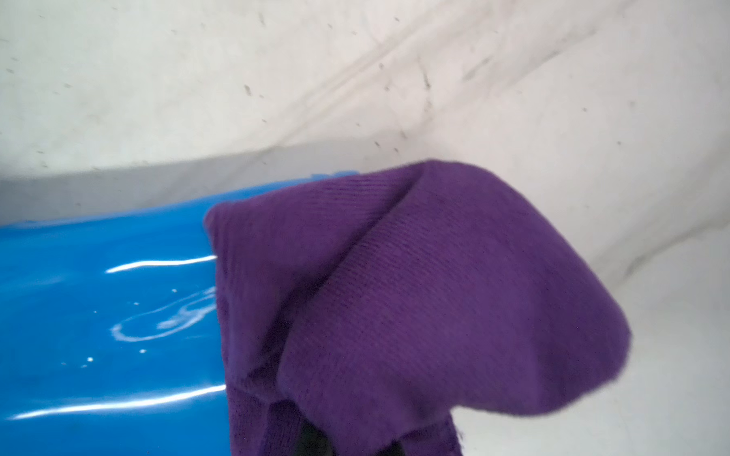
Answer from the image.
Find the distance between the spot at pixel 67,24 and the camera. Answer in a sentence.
The spot at pixel 67,24 is at a depth of 126 millimetres.
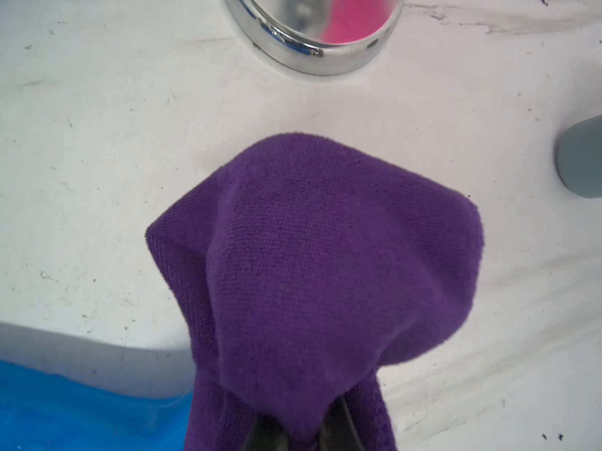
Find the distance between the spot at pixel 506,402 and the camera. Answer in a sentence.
The spot at pixel 506,402 is at a depth of 227 millimetres.
